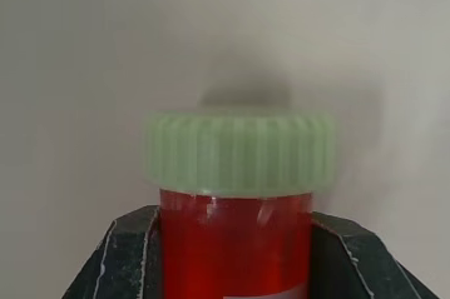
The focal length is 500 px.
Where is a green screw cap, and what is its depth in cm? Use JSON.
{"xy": [242, 152], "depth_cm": 7.6}
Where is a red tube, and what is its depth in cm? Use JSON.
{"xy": [235, 252], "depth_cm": 8.1}
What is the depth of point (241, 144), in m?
0.08
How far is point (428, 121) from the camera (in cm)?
10.5
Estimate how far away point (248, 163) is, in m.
0.08
